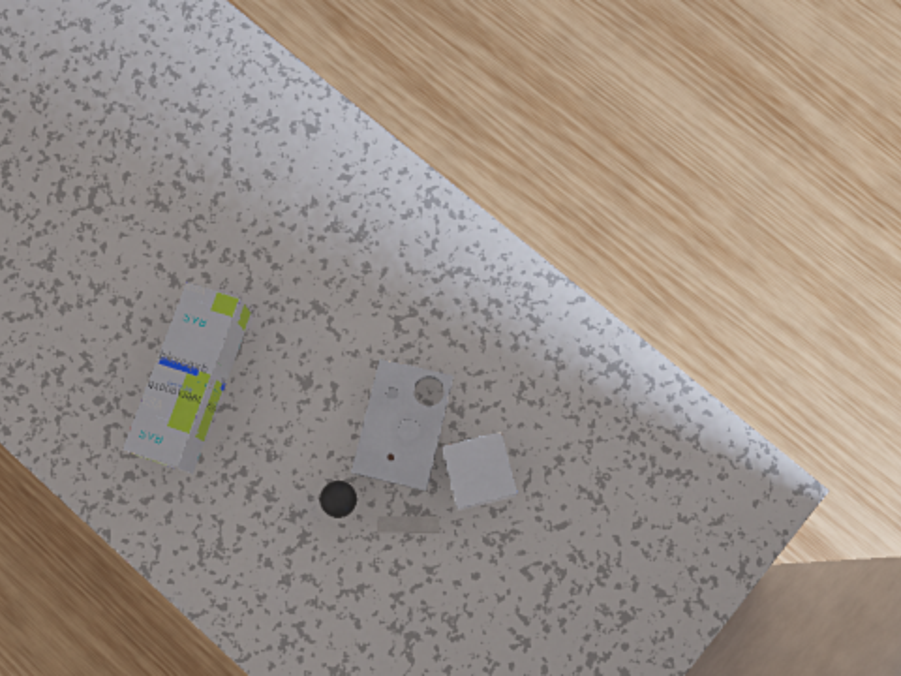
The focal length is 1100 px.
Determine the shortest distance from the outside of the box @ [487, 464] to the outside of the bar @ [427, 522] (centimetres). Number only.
2.0
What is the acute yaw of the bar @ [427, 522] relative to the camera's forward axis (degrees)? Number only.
90
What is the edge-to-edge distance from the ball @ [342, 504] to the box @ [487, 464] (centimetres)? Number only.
10.0
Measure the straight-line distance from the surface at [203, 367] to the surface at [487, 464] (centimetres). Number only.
31.3
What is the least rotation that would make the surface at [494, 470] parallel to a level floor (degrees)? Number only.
0
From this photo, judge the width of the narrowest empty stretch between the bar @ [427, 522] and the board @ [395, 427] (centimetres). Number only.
2.7
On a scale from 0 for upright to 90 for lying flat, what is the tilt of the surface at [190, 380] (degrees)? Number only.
90
